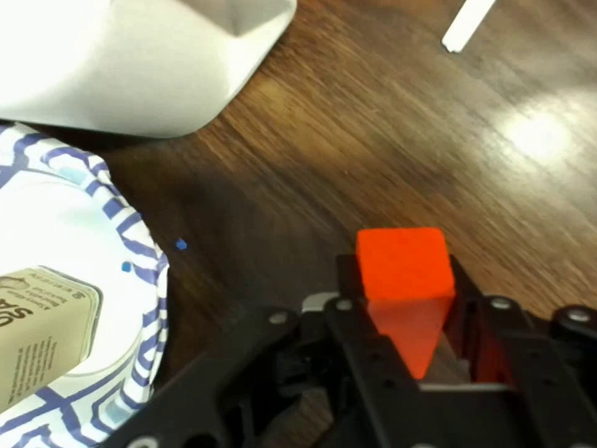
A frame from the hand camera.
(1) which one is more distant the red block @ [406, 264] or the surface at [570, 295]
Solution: I think the surface at [570, 295].
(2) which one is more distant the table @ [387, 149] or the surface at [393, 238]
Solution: I think the table @ [387, 149].
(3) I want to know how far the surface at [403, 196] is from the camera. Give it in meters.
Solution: It's 0.197 m away.
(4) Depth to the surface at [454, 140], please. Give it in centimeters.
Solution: It's about 19.0 cm away.
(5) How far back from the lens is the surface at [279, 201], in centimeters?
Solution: Looks like 21.0 cm.
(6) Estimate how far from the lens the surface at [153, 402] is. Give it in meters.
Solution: I'd say 0.092 m.
